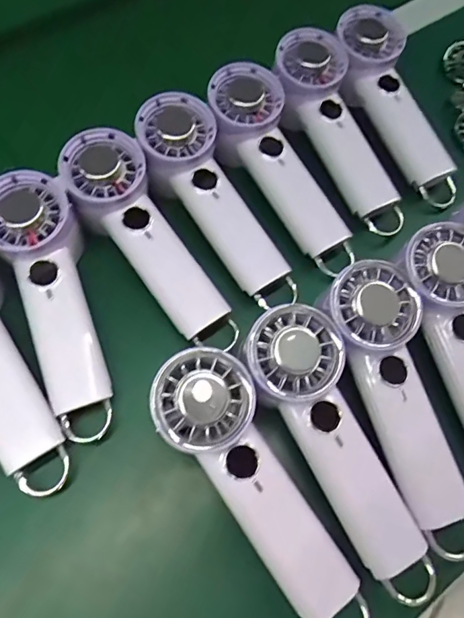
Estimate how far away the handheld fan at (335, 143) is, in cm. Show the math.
Endpoints: (298, 27), (378, 235)
True size: about 19.1 cm
Apparent size = sqrt((378 - 298)^2 + (235 - 27)^2) = 223 px
Focal length: about 470 px
Depth = focal length * true size / apparent size = 470 * 19.1 / 223 = 40.3 cm
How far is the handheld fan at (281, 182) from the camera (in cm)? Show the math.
Endpoints: (231, 62), (331, 277)
True size: about 19.4 cm
Apparent size = sqrt((331 - 231)^2 + (277 - 62)^2) = 237 px
Depth = focal length * true size / apparent size = 470 * 19.4 / 237 = 38.5 cm
